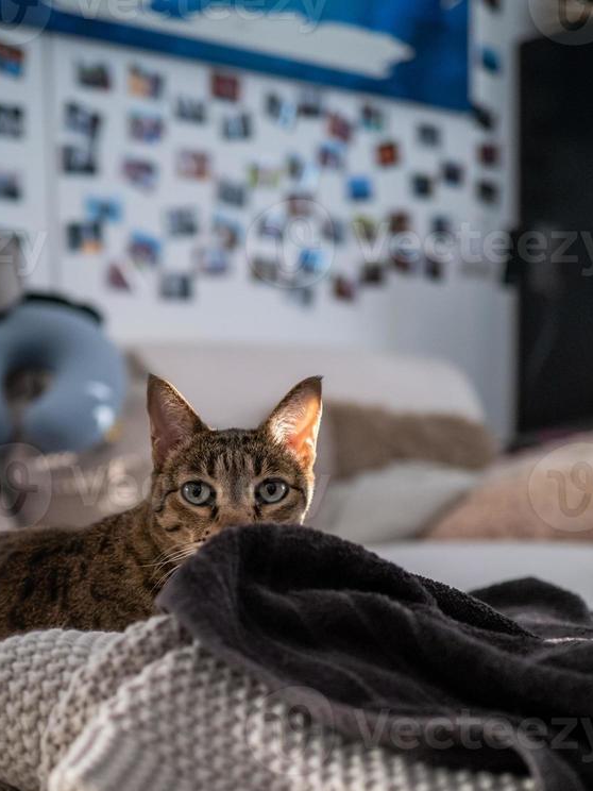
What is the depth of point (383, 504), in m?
2.148
